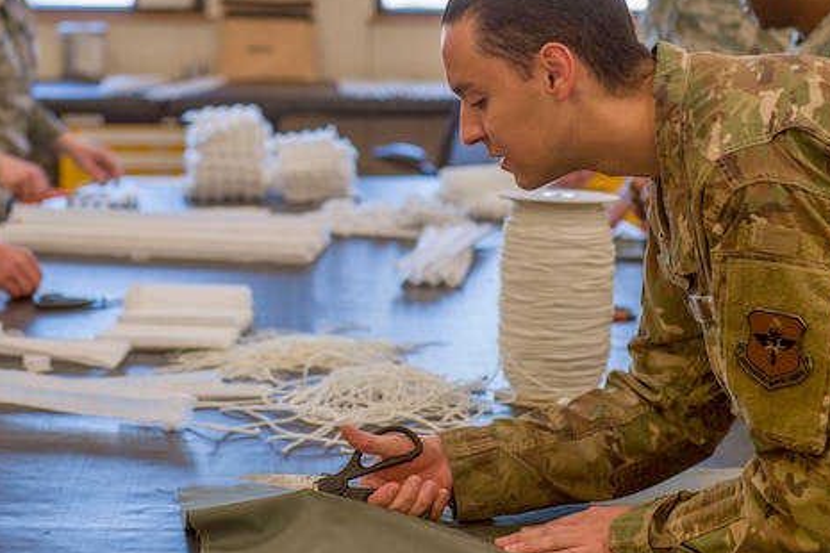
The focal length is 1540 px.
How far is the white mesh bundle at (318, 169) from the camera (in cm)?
380.5
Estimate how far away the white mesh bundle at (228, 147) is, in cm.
381.4
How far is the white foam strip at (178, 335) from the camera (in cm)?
239.3
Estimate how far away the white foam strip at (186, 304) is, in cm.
255.7
